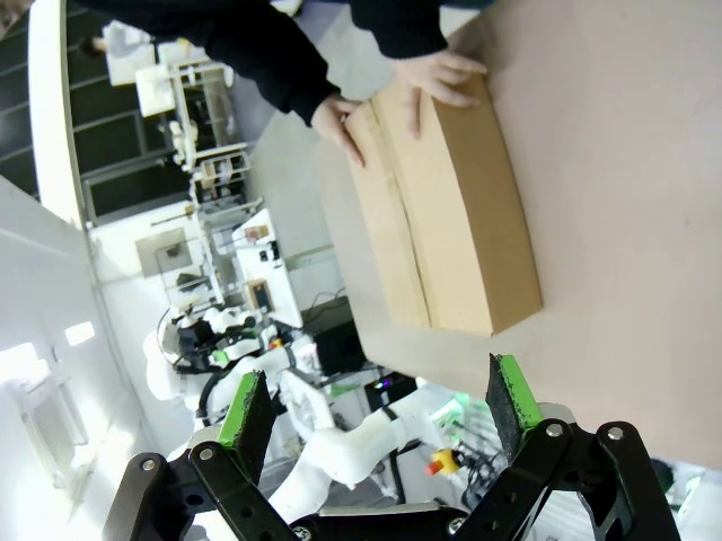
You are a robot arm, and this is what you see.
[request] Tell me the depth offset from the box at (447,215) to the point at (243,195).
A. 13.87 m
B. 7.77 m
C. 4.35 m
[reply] C.
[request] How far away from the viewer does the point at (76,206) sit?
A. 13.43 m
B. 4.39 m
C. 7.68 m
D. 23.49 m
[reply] B.
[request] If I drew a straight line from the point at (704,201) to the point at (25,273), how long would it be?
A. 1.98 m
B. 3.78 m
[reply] B.
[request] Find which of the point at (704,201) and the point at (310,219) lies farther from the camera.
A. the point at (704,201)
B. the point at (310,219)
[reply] B.
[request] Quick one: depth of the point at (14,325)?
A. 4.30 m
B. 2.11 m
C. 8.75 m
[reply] B.
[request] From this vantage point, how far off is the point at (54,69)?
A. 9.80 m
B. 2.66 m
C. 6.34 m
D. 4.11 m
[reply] D.
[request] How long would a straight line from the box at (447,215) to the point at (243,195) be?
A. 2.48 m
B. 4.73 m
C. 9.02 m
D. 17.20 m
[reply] B.
